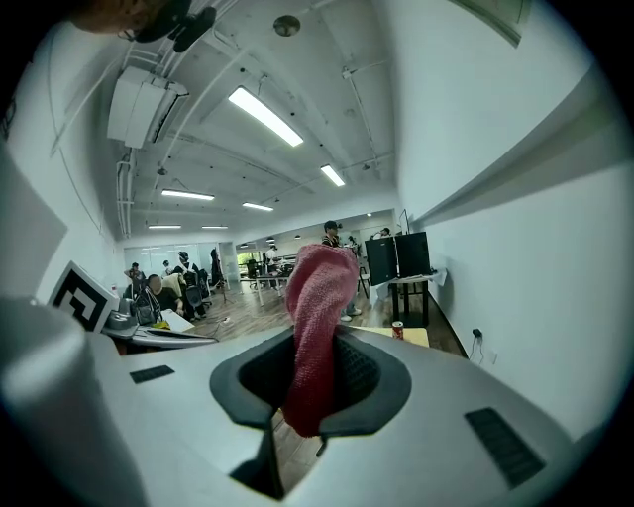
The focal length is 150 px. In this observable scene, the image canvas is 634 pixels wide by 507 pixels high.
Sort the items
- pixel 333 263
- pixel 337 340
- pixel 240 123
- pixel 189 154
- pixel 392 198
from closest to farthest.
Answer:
1. pixel 337 340
2. pixel 333 263
3. pixel 240 123
4. pixel 189 154
5. pixel 392 198

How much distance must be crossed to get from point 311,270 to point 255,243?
18.687 feet

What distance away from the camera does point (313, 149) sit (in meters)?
2.852

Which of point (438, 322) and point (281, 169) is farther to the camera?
point (281, 169)

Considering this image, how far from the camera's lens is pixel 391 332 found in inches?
27.04

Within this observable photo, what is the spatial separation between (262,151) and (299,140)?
1.239m

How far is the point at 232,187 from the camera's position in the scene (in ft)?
13.154

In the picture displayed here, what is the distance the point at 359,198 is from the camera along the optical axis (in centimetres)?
461.0

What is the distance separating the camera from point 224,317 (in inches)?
116.99

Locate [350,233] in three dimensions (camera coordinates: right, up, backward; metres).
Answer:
(1.166, 0.595, -5.066)

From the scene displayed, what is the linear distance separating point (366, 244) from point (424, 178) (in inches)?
46.10

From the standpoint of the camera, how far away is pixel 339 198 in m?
4.846

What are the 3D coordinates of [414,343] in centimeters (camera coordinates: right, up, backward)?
(44.8, -42.4, -54.7)

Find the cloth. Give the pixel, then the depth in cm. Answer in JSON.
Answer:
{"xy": [317, 326], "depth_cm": 8.4}

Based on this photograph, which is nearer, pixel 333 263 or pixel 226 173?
pixel 333 263

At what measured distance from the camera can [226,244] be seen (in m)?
5.524

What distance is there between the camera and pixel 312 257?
0.123 m

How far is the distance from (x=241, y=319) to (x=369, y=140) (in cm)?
463.6
